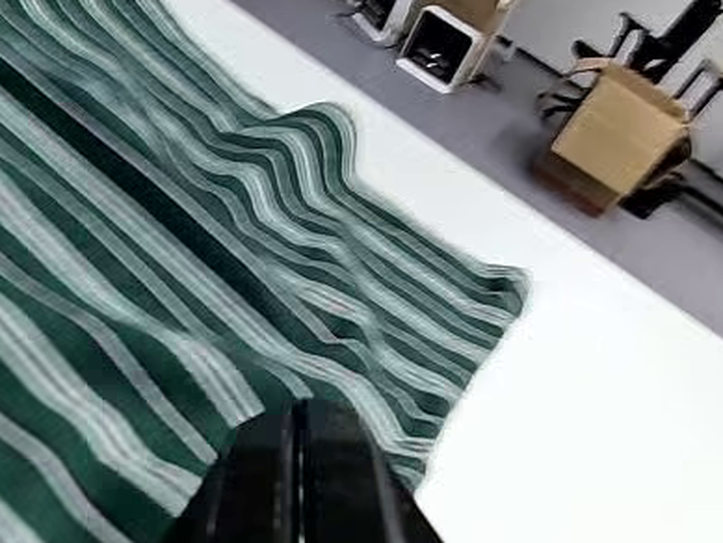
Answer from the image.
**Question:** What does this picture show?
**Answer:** A rumpled green and white striped cloth lies on a white table below a dark gripper, with a cardboard box and other items on the grey floor behind.

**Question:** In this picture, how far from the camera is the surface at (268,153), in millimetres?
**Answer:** 278 millimetres.

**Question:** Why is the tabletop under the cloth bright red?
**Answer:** The tabletop isn't red; it is white.

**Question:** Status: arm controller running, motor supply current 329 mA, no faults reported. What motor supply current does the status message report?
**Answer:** The status message reports a motor supply current of 329 mA.

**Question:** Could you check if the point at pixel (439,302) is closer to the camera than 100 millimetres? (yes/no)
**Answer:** No.

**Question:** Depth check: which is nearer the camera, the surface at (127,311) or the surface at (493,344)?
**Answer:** The closer one is the surface at (127,311).

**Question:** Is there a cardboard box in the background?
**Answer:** Yes, there is.

